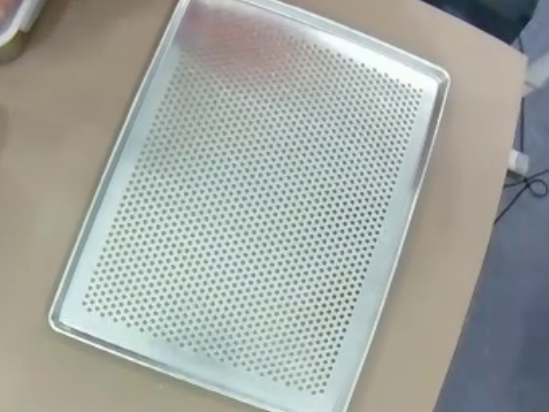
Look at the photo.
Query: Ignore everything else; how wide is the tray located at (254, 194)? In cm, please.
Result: 31.0
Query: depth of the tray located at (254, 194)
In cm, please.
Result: 58.1
